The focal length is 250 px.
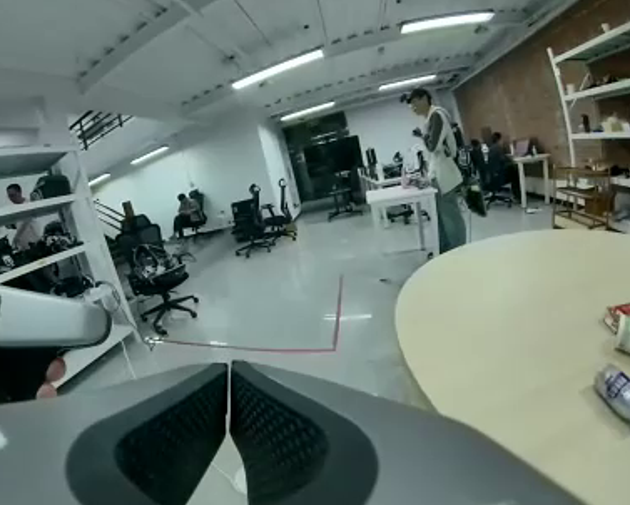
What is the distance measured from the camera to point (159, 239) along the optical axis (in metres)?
2.471

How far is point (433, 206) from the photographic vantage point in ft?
7.316

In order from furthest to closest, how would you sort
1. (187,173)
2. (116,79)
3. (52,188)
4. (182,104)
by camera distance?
(187,173) > (182,104) > (116,79) > (52,188)

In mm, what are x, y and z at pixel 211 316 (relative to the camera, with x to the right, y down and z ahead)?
(-976, 638, 2267)

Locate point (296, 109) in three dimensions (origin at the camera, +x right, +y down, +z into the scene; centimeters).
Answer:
(-27.3, -321.0, 533.9)

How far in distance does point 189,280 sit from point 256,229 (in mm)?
1414

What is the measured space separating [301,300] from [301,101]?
4.777 m

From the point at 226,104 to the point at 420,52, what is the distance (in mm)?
3959

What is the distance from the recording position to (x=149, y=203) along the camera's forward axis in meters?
5.101

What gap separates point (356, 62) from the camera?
167.14 inches

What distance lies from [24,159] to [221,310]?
2.237 meters

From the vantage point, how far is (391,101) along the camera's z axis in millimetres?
5725

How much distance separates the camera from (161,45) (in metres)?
1.922

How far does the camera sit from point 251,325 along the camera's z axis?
206.0 cm

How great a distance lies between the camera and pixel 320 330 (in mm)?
1885

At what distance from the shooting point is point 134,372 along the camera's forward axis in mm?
1462

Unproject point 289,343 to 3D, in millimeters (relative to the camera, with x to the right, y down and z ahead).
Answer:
(-157, 646, 1757)

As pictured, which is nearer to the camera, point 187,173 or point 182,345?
point 182,345

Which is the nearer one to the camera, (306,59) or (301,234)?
(306,59)

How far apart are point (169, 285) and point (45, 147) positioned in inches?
63.68

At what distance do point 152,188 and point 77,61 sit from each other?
388.9 cm

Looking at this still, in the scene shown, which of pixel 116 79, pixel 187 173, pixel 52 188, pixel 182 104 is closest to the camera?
pixel 52 188

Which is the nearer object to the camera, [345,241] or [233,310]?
[233,310]
